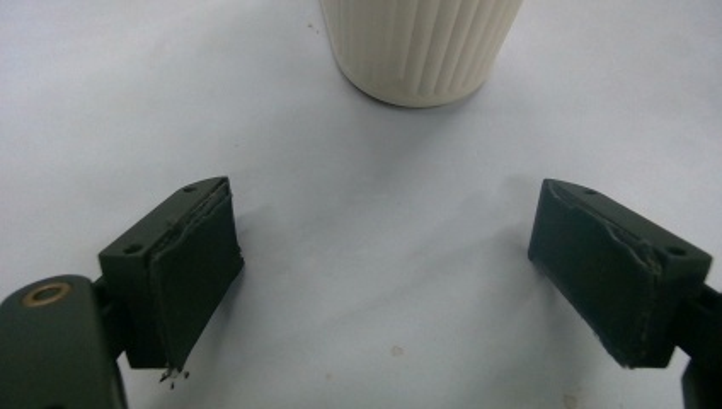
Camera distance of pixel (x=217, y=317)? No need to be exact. 10 cm
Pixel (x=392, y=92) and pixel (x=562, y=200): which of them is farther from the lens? pixel (x=392, y=92)
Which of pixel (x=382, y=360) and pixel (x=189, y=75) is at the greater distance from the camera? pixel (x=189, y=75)
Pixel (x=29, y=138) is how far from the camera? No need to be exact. 12 cm
